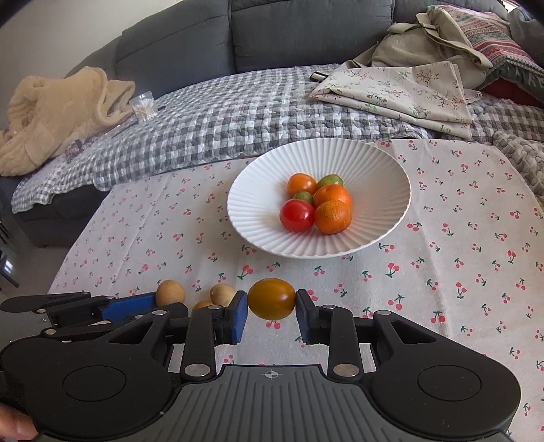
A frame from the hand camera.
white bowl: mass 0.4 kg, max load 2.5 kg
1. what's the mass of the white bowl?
0.4 kg
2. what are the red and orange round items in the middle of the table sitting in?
a white bowl
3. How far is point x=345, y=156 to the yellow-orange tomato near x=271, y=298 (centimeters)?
26.7 centimeters
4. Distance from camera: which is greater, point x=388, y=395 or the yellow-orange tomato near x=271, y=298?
the yellow-orange tomato near x=271, y=298
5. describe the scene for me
A table with a small floral-print cloth stands in front of a dark sofa draped with checkered fabric and other textiles. A white bowl of red and orange round produce is on the table, with a few more round pieces in front of it. Black gripper parts are visible along the bottom of the frame.
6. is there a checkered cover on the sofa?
Yes, a checkered cover is draped over the sofa seat.
